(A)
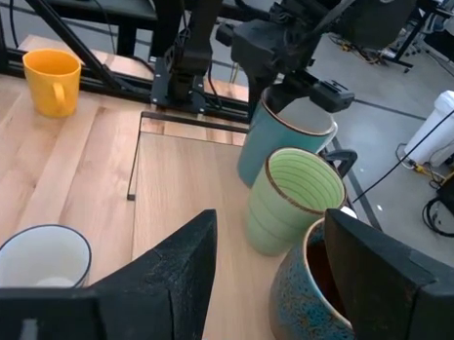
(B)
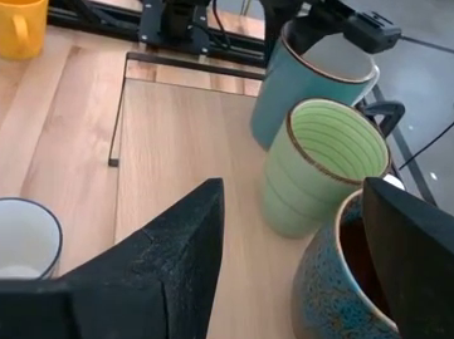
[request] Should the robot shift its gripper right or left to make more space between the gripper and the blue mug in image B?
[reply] left
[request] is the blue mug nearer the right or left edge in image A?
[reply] right
